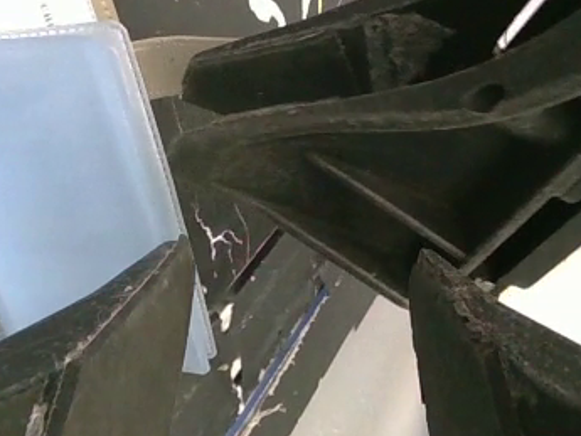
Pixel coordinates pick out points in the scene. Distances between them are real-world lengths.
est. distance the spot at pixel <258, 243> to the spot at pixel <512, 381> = 24.5 cm
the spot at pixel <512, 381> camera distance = 7.7 cm
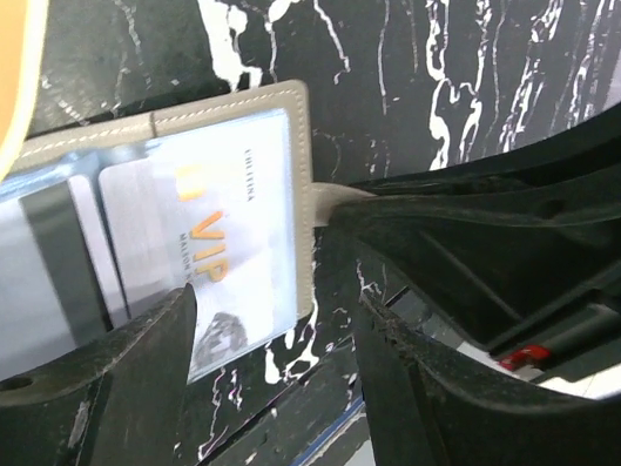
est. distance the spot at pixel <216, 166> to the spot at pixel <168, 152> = 1.8 cm
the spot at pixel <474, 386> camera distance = 7.5 cm
